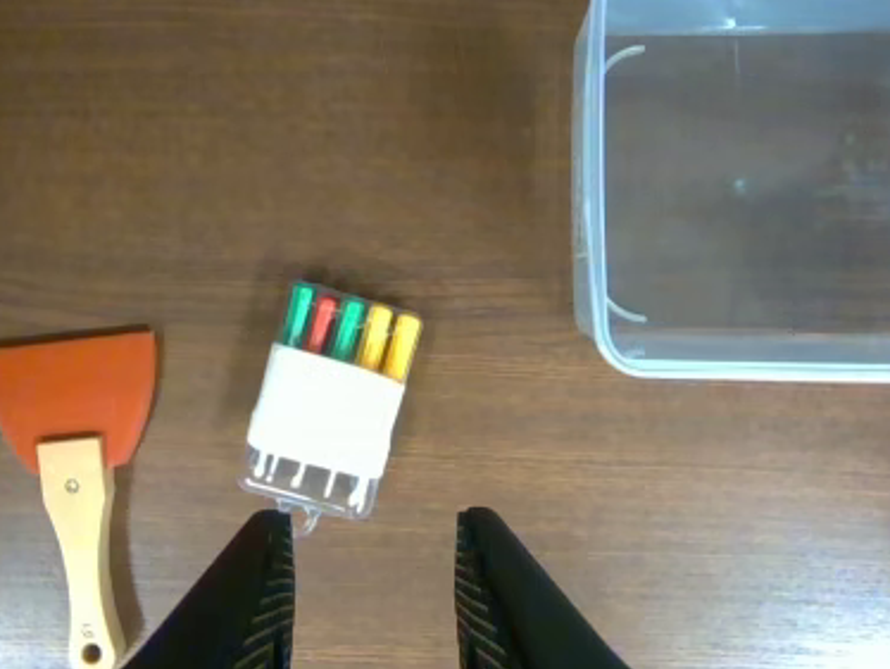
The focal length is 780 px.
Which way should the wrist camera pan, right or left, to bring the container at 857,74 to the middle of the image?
right

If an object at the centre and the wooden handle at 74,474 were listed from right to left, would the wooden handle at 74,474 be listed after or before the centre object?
after

